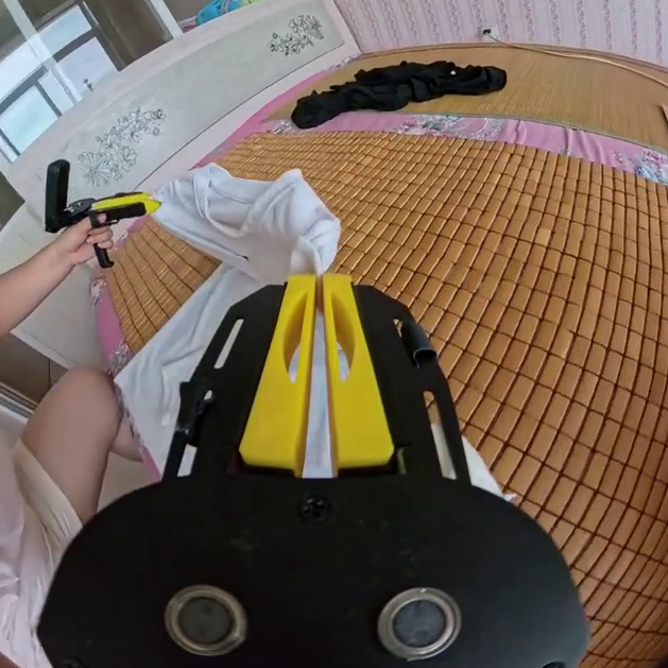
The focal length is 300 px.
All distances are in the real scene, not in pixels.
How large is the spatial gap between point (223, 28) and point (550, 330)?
1575 mm

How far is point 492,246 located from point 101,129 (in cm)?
131.6

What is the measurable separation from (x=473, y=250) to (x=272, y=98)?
1294mm

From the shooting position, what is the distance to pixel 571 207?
1.297 ft

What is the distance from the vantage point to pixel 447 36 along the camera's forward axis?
3.151 feet

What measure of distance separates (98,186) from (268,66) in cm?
95.8

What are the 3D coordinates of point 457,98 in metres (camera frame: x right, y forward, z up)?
(0.396, 0.678, 0.685)

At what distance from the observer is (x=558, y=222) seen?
393mm

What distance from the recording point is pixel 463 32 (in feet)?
2.943

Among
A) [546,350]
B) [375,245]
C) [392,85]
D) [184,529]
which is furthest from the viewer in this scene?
[392,85]

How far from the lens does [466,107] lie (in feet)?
2.092

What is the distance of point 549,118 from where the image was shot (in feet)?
1.677

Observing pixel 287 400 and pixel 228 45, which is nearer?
pixel 287 400

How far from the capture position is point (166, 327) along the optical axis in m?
0.557

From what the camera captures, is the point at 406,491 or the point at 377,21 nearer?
the point at 406,491

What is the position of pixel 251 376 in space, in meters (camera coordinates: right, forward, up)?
(-0.022, 0.079, -0.012)

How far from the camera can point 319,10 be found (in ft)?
3.166

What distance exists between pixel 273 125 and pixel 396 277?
0.978 meters

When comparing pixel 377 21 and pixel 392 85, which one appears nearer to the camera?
pixel 392 85

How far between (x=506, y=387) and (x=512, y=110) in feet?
2.399

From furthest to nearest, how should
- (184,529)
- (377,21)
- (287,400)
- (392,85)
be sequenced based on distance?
(377,21)
(392,85)
(287,400)
(184,529)

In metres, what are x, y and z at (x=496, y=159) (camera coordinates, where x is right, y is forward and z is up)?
(0.351, 0.505, 0.343)

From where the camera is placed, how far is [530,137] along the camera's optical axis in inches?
19.80
